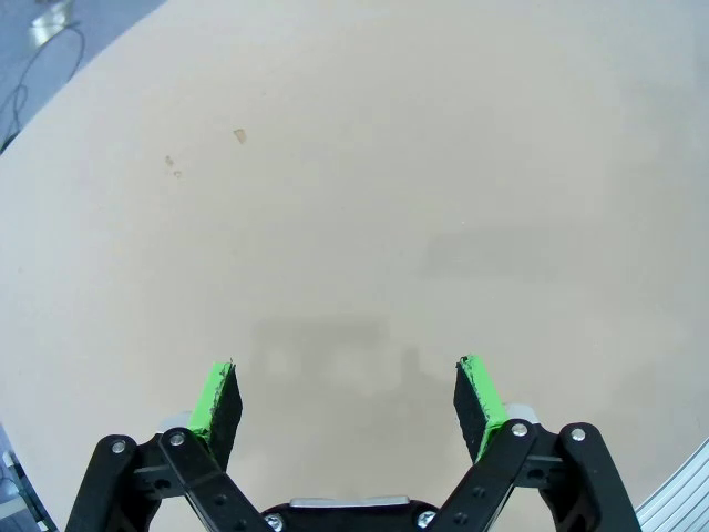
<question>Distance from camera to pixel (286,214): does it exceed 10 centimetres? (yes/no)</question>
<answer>yes</answer>
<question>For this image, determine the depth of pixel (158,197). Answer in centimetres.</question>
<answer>27.4</answer>
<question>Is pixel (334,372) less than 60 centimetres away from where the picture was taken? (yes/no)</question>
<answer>yes</answer>
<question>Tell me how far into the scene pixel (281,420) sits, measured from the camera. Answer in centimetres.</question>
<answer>25.0</answer>
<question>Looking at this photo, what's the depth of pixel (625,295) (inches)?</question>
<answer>9.3</answer>
